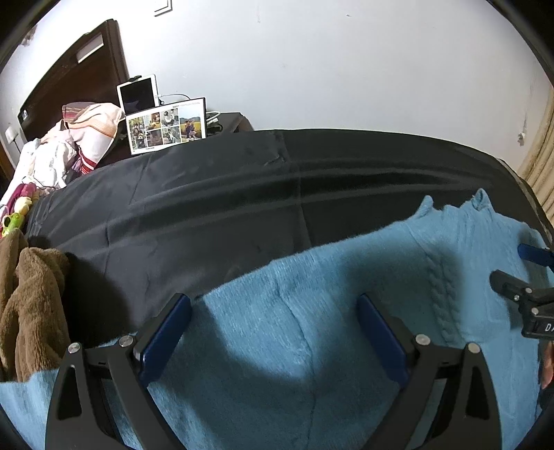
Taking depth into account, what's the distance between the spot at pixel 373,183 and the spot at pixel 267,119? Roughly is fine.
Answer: Around 70 cm.
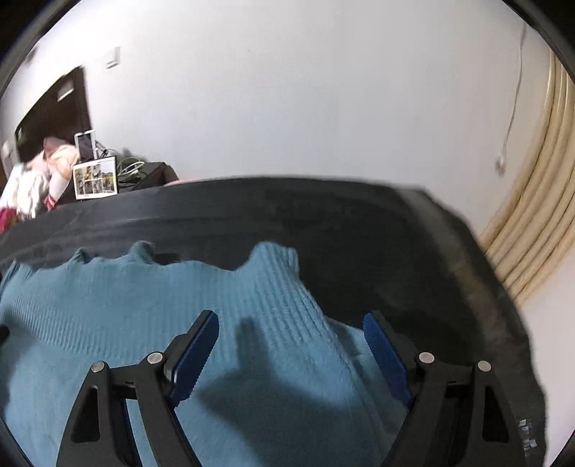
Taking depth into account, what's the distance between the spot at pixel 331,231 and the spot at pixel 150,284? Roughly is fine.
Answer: Around 18 cm.
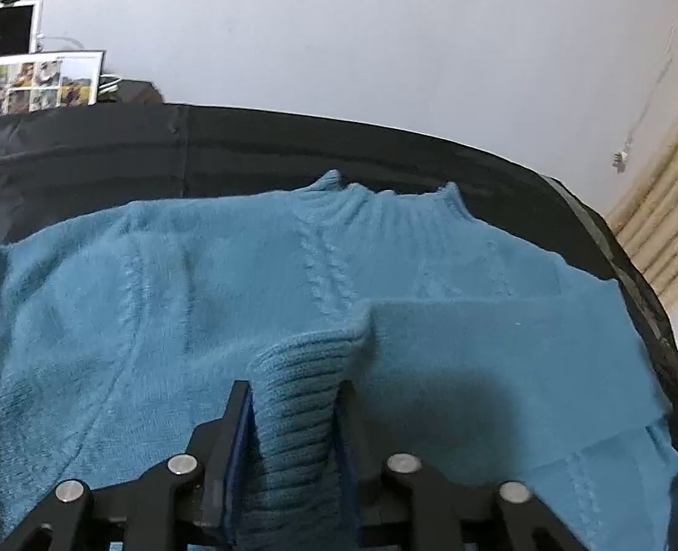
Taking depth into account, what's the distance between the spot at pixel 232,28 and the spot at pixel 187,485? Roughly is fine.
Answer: Around 87 cm.
